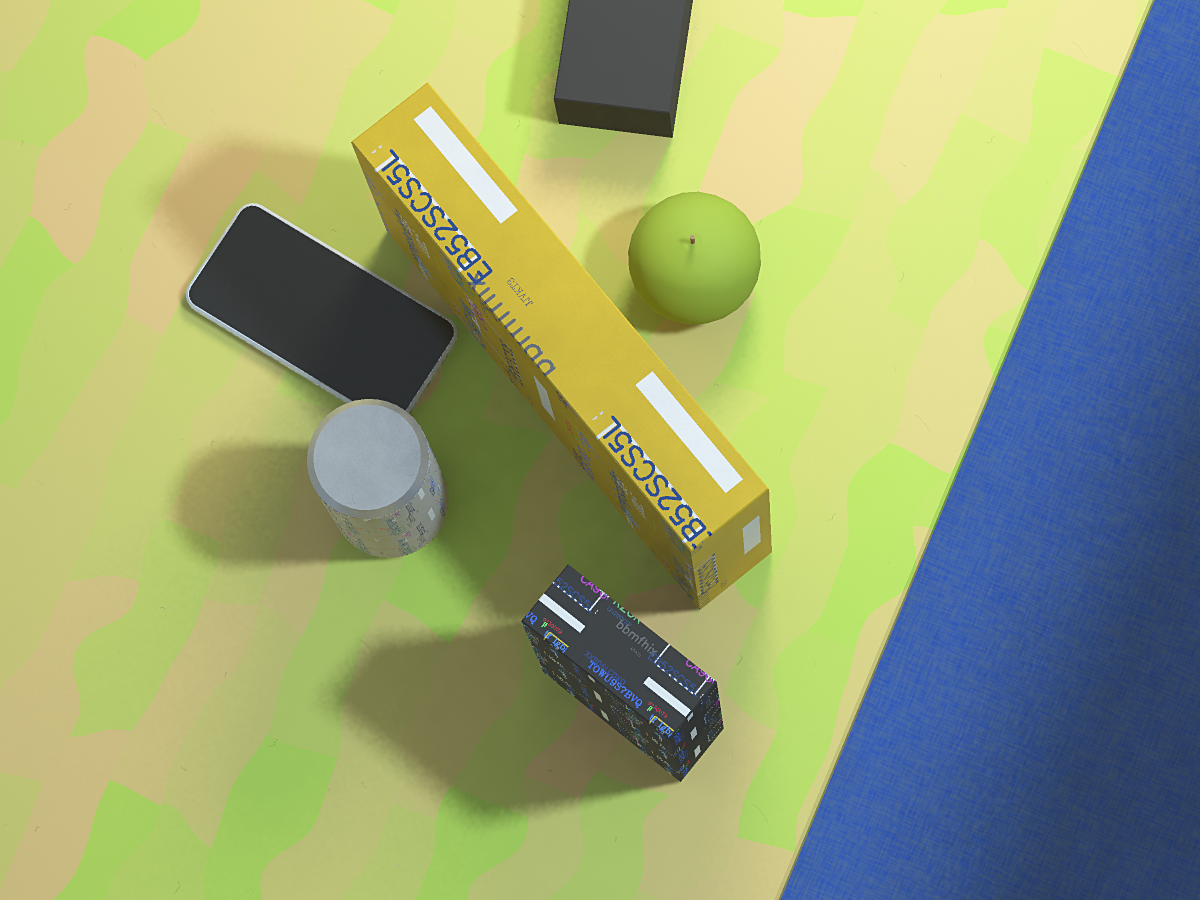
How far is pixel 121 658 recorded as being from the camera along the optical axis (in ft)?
7.007

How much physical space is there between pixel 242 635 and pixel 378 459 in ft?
0.554

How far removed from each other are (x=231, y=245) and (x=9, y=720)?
0.983 ft

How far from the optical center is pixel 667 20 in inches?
84.55

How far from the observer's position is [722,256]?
6.886 ft

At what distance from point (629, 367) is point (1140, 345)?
3.536ft

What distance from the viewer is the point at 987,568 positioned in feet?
9.638

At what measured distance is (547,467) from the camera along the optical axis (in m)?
2.146

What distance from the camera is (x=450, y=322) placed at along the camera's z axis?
7.083 ft

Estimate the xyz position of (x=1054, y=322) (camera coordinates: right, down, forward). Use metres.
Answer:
(0.358, -0.100, 2.977)

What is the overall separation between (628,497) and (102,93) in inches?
16.63

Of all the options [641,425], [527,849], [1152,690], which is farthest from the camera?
[1152,690]

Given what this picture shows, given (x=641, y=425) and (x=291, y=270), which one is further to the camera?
(x=291, y=270)

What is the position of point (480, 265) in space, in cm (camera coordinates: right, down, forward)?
(-6.3, -9.7, 198.9)

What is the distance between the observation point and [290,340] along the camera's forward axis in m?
2.161

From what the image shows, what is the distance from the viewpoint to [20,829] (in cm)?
211.8

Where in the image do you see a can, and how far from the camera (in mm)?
(378, 478), 2025 mm
